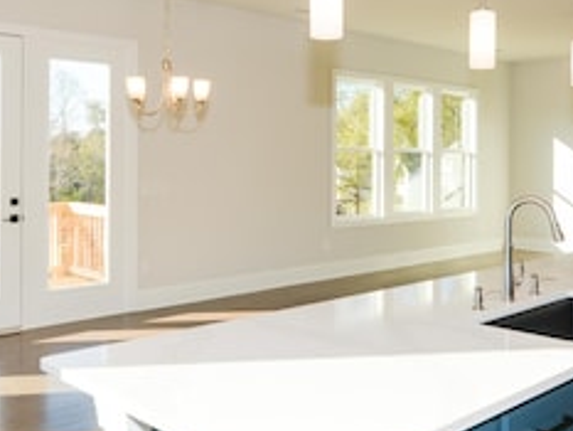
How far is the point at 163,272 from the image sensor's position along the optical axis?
264 inches

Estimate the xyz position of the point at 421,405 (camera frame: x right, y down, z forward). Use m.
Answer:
(0.30, 0.41, 1.61)

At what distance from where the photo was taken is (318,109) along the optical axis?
789 cm

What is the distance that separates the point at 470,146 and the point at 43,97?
19.8ft

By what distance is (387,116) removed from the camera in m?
8.62

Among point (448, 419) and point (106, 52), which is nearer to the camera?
point (448, 419)

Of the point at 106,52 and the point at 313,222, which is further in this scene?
the point at 313,222

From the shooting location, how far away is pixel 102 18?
20.1 feet

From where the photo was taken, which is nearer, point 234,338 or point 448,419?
point 448,419

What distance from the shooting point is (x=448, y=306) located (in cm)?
261

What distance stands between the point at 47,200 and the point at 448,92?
5575 millimetres

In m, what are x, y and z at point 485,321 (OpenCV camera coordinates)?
(0.67, 0.35, 2.44)

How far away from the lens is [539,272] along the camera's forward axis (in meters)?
3.28

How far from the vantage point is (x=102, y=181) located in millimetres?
6251

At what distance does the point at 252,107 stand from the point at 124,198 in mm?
1643

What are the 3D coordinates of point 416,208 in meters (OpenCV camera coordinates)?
(1.68, -0.11, 9.27)

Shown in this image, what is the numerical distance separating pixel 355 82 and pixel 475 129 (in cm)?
242

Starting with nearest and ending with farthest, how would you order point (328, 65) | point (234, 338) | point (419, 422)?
point (419, 422) < point (234, 338) < point (328, 65)

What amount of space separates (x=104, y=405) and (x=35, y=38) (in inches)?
182

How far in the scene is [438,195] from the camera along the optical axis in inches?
373

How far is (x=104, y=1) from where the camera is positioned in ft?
20.1

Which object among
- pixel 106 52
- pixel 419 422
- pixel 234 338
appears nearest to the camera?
pixel 419 422

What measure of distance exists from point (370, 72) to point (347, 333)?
647 cm
